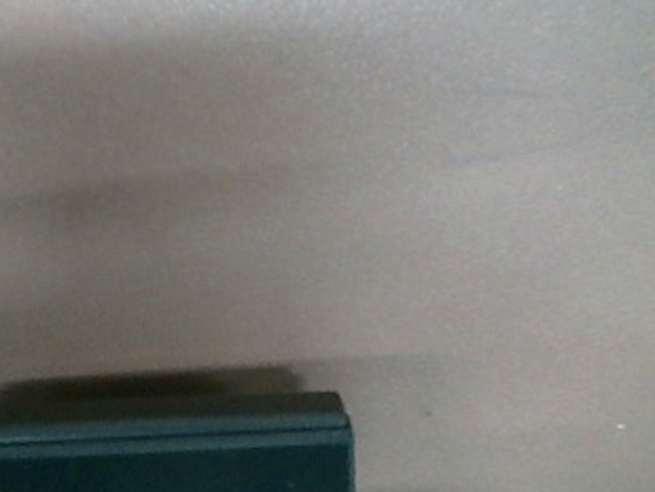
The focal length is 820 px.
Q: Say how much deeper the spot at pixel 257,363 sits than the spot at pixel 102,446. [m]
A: around 0.028 m
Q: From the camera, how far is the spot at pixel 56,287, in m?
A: around 0.138 m
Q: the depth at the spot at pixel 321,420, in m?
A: around 0.125 m
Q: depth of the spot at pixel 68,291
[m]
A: around 0.139 m
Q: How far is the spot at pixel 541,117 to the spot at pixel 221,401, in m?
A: around 0.071 m
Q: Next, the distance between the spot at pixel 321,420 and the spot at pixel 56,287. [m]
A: around 0.052 m
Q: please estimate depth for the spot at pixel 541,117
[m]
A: around 0.145 m
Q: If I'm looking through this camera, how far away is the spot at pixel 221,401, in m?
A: around 0.131 m
